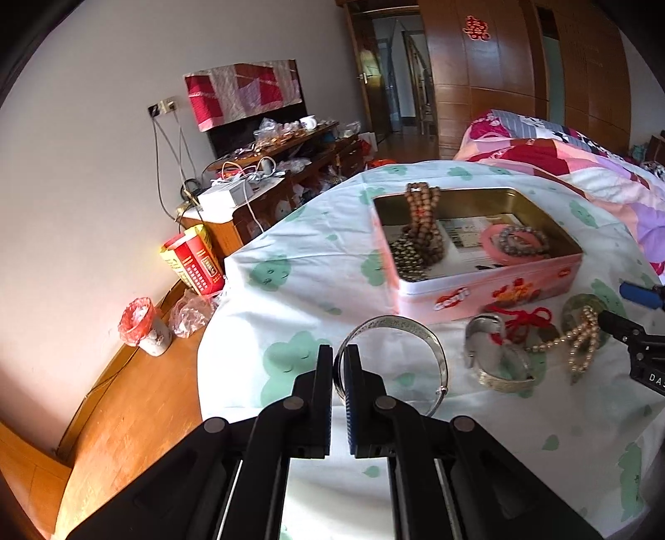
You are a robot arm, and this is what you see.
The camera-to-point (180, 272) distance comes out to 113.7 centimetres.
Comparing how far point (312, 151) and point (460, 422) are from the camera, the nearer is point (460, 422).
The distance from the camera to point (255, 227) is 114.3 centimetres.
